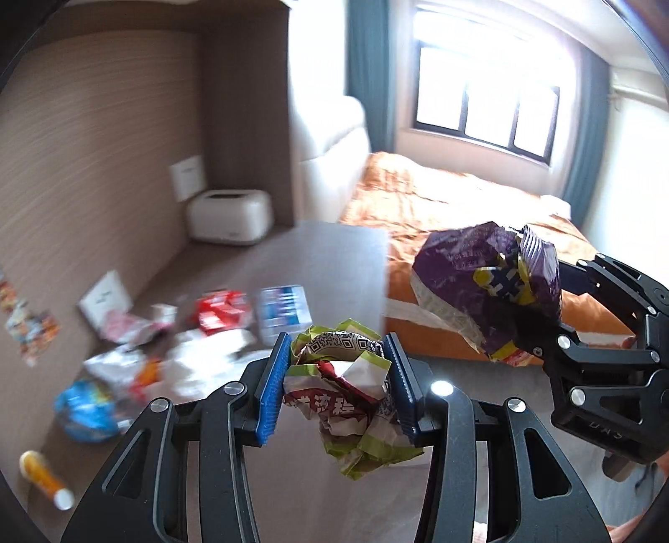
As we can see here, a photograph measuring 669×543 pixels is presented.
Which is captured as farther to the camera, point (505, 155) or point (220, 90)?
point (505, 155)

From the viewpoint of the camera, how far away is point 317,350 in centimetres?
10.8

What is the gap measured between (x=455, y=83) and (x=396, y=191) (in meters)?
1.559

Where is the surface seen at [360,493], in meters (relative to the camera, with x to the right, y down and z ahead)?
(0.024, 0.204, 0.182)

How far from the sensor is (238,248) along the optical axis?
493mm

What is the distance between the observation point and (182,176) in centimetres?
43.8

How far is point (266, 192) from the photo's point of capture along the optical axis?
517 millimetres

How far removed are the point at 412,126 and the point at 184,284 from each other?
8.085ft

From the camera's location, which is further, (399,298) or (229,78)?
(399,298)

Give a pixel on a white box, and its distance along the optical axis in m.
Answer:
(230, 215), 0.454 m

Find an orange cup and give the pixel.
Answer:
(42, 480)

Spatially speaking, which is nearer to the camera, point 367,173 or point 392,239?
point 392,239

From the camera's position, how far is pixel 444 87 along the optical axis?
1.785 m

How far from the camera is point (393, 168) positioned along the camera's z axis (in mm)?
1672

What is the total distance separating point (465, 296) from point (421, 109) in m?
2.605

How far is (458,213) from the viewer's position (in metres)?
1.320

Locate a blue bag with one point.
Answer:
(84, 412)

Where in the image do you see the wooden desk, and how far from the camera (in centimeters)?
(335, 259), 47.2 centimeters

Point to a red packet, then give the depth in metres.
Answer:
(220, 313), 0.285 metres

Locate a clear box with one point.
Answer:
(284, 311)

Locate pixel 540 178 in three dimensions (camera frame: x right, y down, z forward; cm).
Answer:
(216.2, -106.5, 190.4)

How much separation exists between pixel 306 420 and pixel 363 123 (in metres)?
2.181

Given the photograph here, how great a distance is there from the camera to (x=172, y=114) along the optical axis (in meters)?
0.350
